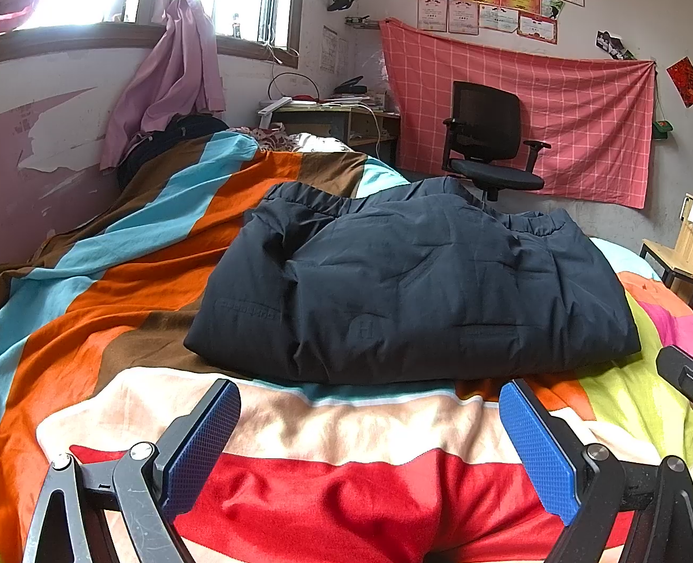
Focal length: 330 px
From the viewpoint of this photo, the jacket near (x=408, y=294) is 11.2 inches away.
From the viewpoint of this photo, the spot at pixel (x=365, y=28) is 64.8 inches away.
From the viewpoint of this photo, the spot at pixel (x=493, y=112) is 61.0 inches away.
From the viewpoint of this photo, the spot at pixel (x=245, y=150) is 26.4 inches away.
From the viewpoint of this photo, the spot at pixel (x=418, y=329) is 10.4 inches away.
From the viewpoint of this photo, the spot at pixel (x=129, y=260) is 15.3 inches away.
